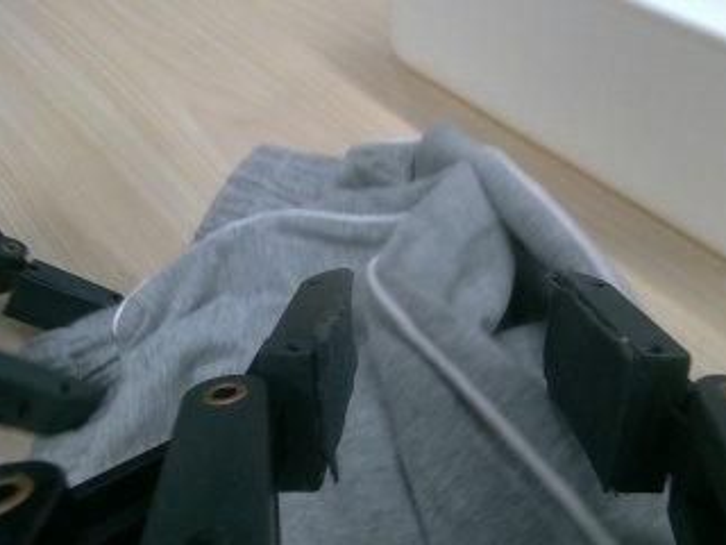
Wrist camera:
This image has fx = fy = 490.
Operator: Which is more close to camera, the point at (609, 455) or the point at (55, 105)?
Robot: The point at (609, 455).
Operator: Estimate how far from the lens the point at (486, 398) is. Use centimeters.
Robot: Roughly 14.0 centimeters.
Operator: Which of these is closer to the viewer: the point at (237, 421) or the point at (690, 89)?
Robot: The point at (237, 421).
